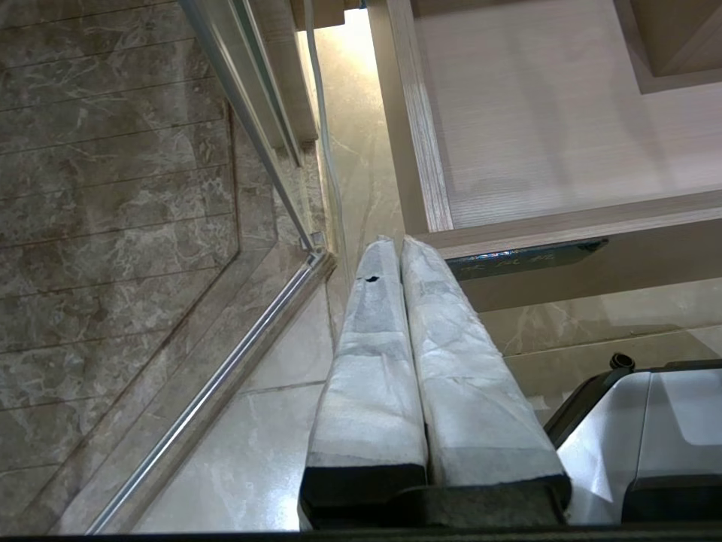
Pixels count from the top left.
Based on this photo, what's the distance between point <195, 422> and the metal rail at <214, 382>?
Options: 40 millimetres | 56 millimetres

56 millimetres

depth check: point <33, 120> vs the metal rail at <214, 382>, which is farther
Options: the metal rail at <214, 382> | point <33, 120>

point <33, 120>

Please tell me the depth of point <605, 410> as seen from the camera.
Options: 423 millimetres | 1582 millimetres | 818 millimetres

423 millimetres

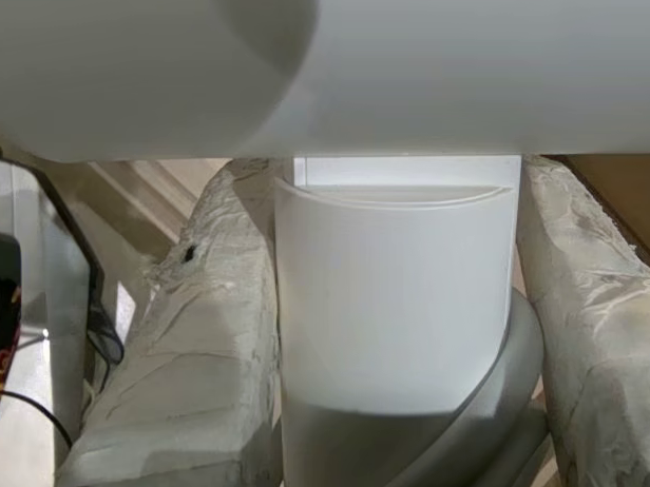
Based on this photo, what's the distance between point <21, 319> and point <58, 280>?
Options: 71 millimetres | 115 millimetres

71 millimetres

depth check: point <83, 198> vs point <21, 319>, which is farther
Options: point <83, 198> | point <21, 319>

point <83, 198>

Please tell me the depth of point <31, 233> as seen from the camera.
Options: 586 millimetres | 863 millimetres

863 millimetres

